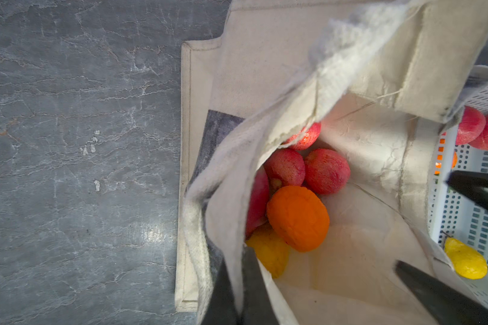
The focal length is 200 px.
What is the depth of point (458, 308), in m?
0.112
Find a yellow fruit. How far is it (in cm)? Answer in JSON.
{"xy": [470, 265], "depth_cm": 36.3}
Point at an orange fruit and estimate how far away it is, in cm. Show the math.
Position in the image: (298, 216)
Opposite edges: (280, 236), (318, 198)
Size in pixels = √((318 − 280)² + (236 − 198)²) = 54 px
Actual size ≈ 6.0 cm
Distance from the camera = focal length × actual size / size in pixels = 200 × 6.0 / 54 = 22.2 cm
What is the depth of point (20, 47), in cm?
25.2
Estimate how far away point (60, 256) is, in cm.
27.8
